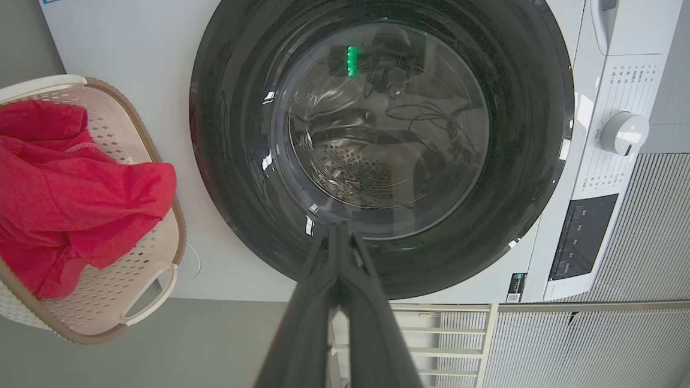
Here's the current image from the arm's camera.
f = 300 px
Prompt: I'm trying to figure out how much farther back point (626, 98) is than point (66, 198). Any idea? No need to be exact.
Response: ~5 centimeters

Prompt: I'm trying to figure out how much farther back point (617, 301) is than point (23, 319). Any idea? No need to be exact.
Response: ~76 centimeters

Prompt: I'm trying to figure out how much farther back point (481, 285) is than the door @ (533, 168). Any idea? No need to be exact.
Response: ~16 centimeters

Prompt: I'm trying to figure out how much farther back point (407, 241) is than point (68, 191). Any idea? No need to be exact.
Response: ~14 centimeters

